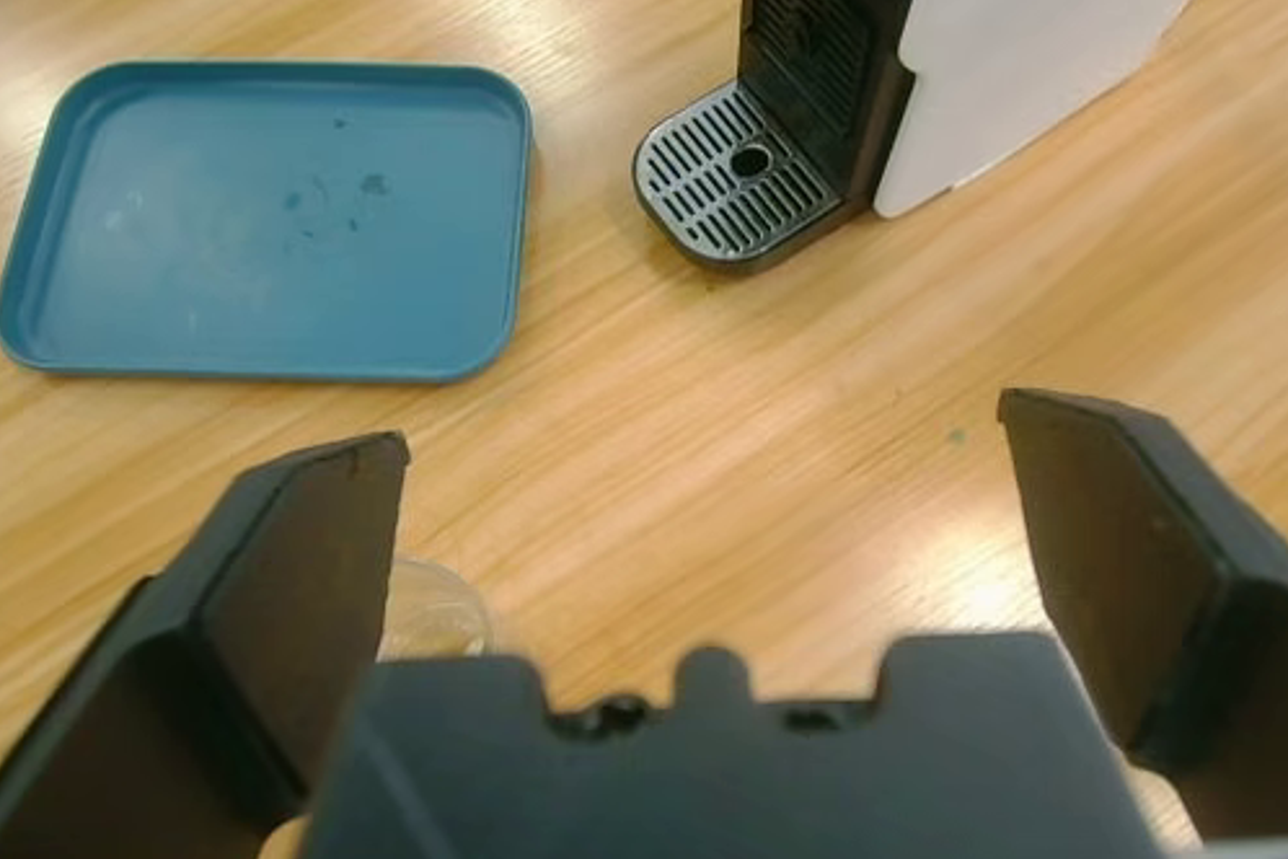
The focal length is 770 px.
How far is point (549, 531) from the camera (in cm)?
33.7
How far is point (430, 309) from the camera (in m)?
0.362
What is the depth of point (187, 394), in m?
0.350
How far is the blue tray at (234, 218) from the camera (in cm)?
37.2
